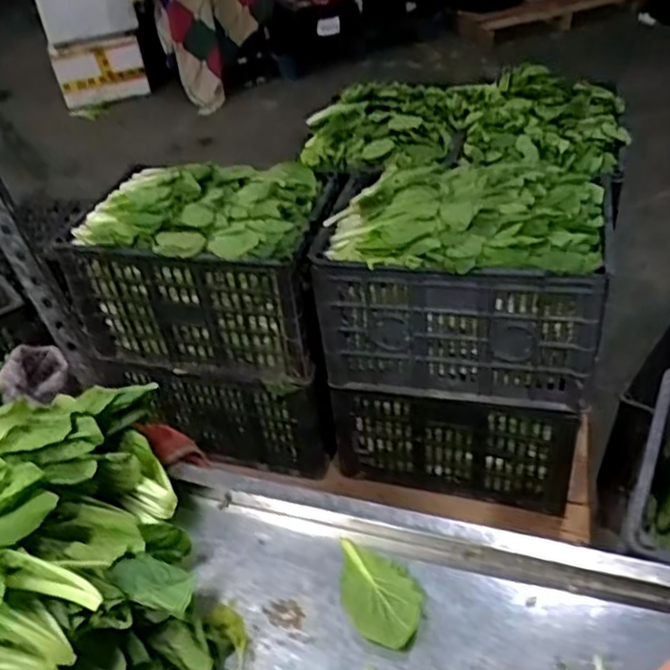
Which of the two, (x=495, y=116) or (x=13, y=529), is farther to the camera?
(x=495, y=116)

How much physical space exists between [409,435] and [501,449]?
0.180 meters

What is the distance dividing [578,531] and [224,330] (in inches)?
32.06

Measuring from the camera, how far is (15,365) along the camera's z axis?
695 mm

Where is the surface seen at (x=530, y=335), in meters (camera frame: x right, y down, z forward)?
(0.323, 0.001, 1.136)

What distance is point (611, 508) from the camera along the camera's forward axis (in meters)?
1.538

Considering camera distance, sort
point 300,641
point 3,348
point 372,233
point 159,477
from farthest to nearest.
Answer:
point 3,348, point 372,233, point 159,477, point 300,641

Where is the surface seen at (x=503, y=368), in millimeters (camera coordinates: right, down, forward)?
(293, 59, 1196)

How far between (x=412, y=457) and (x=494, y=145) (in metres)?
0.659

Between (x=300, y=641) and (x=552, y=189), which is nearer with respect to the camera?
(x=300, y=641)

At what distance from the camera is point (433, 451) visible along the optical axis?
138.6 cm

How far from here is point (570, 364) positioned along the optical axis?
1.147 metres

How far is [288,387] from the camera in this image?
1.324 m

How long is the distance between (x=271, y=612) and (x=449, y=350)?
712mm

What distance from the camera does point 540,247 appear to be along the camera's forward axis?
1.077 meters

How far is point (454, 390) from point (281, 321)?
0.341 metres

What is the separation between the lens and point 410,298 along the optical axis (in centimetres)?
115.0

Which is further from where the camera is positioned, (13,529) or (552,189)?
(552,189)

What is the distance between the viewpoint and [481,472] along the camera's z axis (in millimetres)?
1382

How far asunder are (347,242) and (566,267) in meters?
0.362

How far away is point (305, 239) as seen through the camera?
3.979ft

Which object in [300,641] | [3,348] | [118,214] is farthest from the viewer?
[3,348]

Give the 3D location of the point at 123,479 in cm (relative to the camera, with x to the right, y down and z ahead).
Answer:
(-18.5, 12.6, 60.1)
